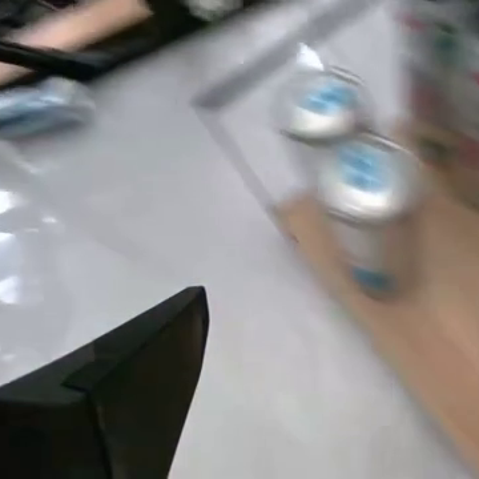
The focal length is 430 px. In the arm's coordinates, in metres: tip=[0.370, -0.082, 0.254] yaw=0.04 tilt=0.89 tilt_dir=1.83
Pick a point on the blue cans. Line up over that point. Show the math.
Blue cans: at (355, 186)
Spot straight below the gripper: (404, 421)
Gap right in the image ≈ -0.004 m
Gap up in the image ≈ 0.091 m
Image right, in the arm's axes = (cos(yaw), sin(yaw)) = (cos(0.04), sin(0.04)) = (0.999, 0.040)
Image up, in the arm's axes = (-sin(yaw), cos(yaw)) = (-0.040, 0.999)
Move = gap right * image right + gap up * image up = -0.004 * (0.999, 0.040) + 0.091 * (-0.040, 0.999) = (-0.008, 0.091) m
New position = tip + move = (0.370, -0.082) + (-0.008, 0.091) = (0.362, 0.009) m
Length of the move = sqrt((-0.008)^2 + 0.091^2) = 0.091 m
Lined up before the move (within 0.02 m)? 0.091 >= 0.02, so no
